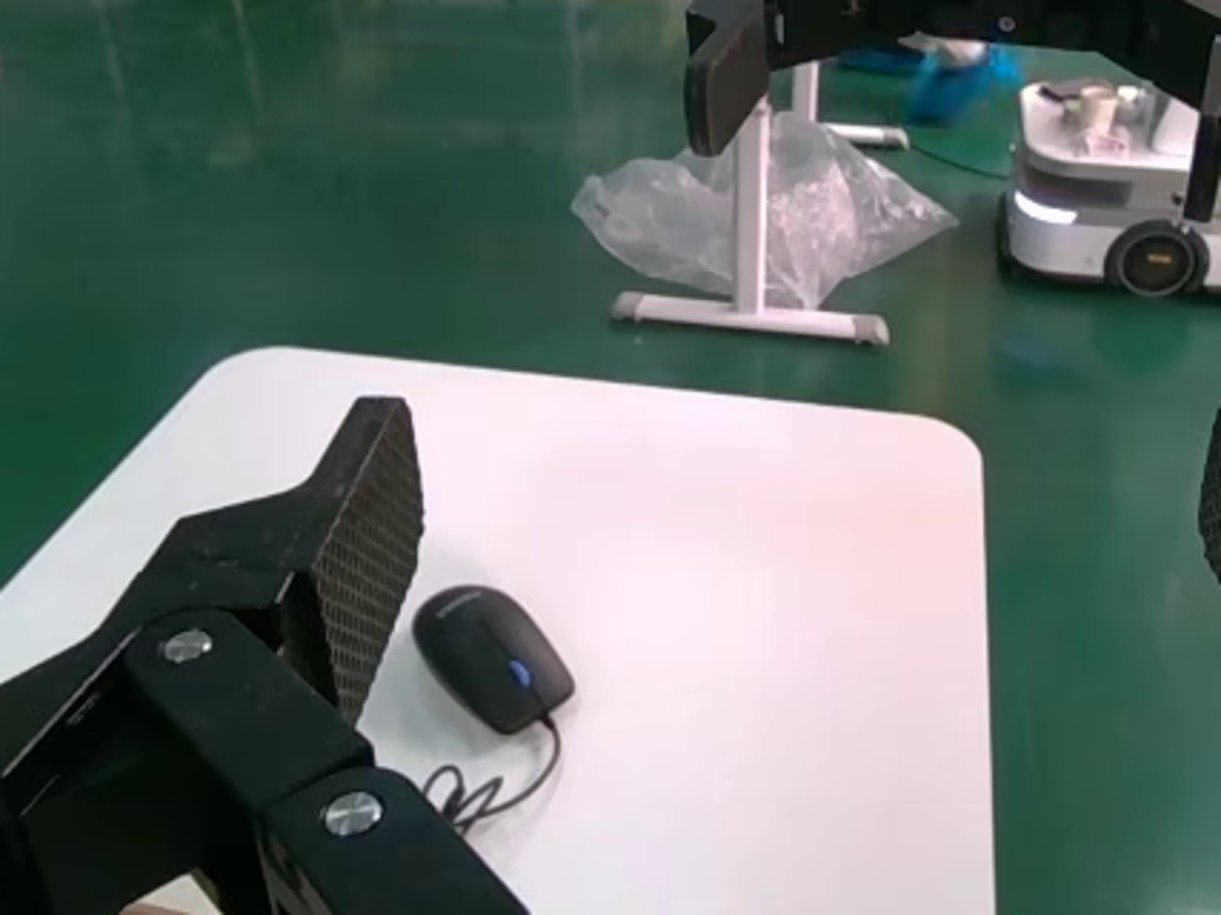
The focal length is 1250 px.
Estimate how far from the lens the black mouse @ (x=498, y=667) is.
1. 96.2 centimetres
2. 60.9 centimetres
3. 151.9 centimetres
2. 60.9 centimetres
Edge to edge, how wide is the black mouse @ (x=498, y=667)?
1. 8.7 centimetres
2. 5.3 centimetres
2. 5.3 centimetres
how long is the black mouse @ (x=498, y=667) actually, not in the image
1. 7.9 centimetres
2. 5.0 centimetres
1. 7.9 centimetres
